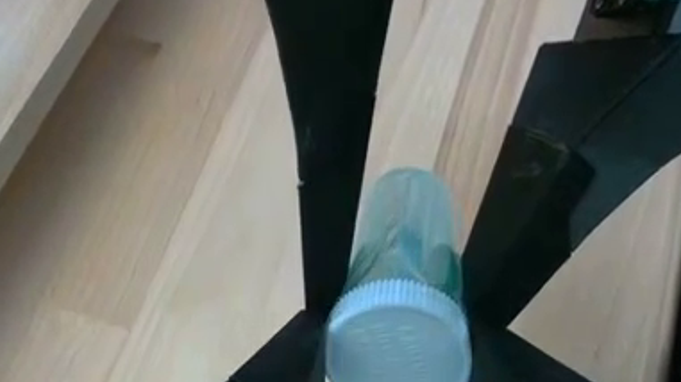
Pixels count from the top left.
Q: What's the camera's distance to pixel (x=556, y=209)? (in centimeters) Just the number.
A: 10.4
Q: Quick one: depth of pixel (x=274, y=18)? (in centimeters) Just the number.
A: 9.0
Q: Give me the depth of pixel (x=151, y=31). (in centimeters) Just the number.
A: 28.6
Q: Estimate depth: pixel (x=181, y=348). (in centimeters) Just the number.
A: 21.5
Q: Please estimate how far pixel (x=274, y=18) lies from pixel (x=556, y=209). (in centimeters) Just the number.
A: 5.9
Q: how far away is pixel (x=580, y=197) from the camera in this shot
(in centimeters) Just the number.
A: 10.3
